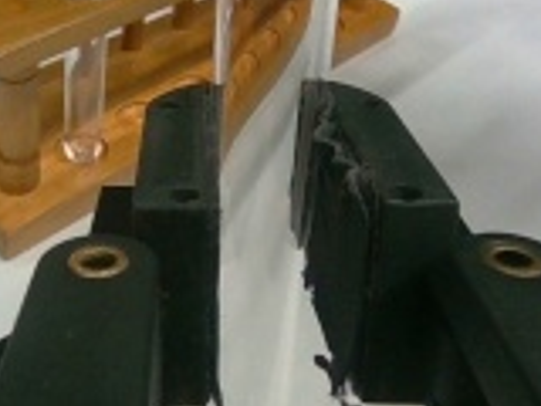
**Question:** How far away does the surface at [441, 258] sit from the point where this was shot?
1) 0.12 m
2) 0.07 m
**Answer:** 2) 0.07 m

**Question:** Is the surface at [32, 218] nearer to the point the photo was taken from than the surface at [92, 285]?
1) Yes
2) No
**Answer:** 2) No

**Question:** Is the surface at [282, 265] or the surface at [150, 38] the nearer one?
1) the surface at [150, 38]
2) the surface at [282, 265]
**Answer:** 2) the surface at [282, 265]

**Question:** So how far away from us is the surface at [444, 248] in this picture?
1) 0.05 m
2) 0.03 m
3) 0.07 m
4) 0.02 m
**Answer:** 3) 0.07 m

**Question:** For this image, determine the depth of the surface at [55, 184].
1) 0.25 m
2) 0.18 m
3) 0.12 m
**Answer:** 1) 0.25 m

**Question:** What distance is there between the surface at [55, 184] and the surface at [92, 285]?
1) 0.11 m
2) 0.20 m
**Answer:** 2) 0.20 m

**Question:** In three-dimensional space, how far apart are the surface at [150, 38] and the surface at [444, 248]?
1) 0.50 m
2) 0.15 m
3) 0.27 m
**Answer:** 3) 0.27 m

